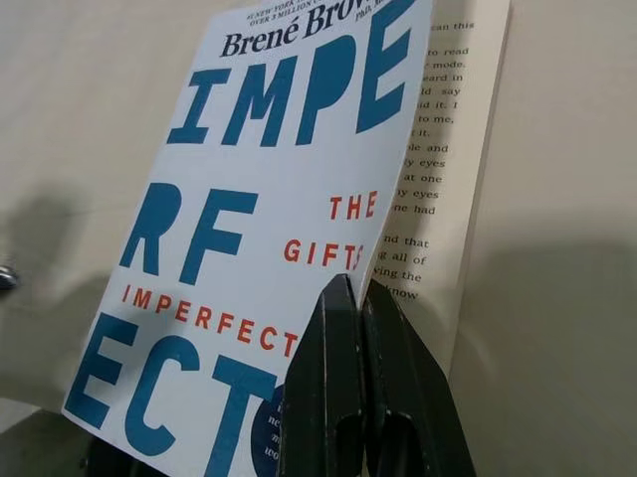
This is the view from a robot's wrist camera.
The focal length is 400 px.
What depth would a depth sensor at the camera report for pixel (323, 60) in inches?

Roughly 5.7 inches.

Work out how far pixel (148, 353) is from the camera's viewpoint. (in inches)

It's about 5.5 inches away.

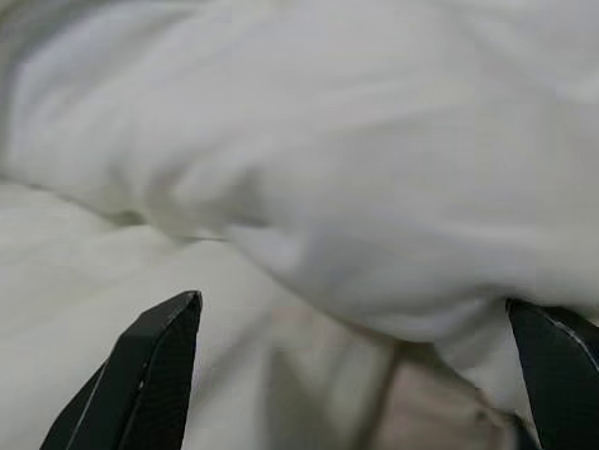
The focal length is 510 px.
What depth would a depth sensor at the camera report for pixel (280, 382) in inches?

Roughly 5.7 inches.

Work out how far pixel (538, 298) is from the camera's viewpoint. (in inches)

It's about 3.9 inches away.

